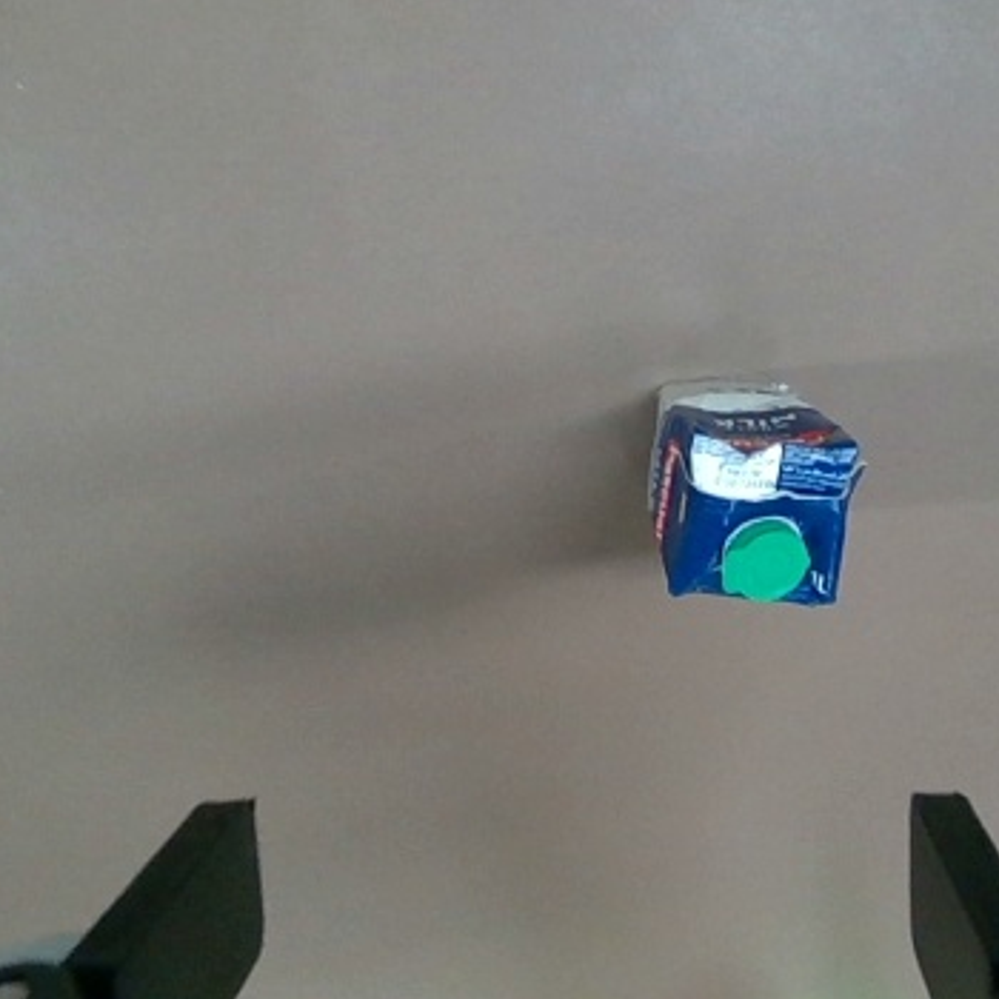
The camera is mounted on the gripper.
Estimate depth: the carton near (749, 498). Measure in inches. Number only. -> 16.4
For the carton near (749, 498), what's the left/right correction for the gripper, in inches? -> 1.9 right
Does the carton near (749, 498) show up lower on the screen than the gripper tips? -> no
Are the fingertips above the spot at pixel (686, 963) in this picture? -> yes
